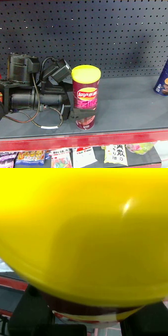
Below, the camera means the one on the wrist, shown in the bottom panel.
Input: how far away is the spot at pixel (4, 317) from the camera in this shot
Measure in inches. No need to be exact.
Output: 38 inches
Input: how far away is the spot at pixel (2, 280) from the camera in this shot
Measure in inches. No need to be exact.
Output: 26 inches
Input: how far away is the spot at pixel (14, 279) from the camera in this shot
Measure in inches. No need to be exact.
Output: 26 inches
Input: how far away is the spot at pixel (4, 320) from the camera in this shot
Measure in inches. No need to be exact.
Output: 38 inches
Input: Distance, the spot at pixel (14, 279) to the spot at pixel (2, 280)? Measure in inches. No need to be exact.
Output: 2 inches
